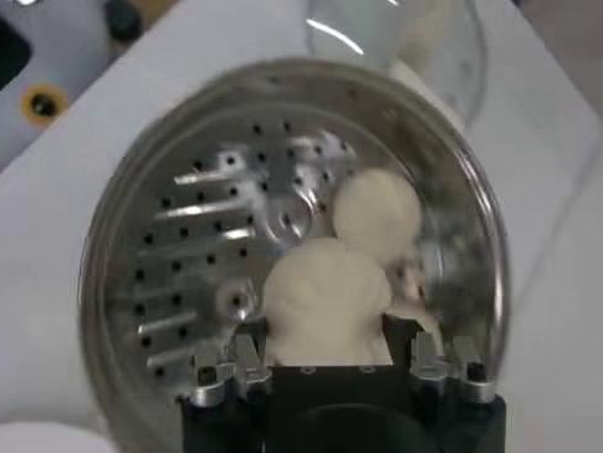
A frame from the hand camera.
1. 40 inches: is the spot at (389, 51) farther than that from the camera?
No
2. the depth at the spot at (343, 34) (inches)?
Approximately 20.9 inches
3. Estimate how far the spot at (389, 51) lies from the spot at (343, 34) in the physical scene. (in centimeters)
Approximately 7.0 centimeters
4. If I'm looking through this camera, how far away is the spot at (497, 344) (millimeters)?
Approximately 302 millimeters
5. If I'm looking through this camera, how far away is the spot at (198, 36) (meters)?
Approximately 0.464 meters
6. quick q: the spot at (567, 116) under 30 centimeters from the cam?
No
